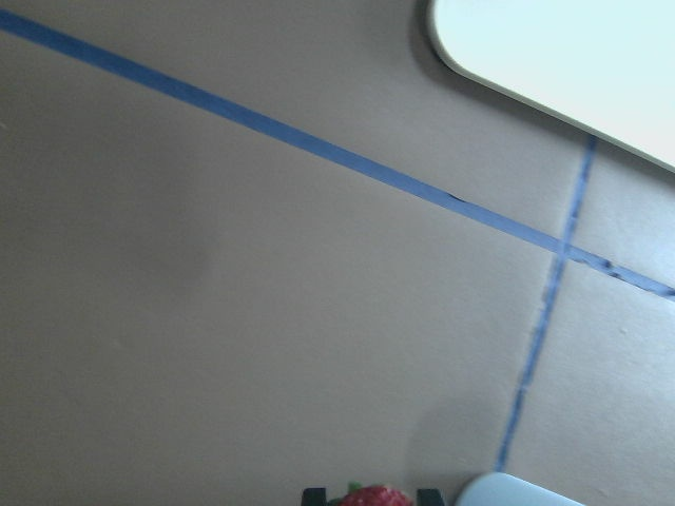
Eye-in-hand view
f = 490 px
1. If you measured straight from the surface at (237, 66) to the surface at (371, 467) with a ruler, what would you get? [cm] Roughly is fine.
25 centimetres
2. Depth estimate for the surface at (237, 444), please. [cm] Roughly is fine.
27 centimetres
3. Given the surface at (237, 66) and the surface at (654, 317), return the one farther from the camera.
the surface at (654, 317)
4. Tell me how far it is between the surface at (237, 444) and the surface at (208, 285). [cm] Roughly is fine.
9 centimetres
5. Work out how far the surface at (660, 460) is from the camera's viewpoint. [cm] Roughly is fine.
39 centimetres
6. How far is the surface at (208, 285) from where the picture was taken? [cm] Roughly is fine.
26 centimetres
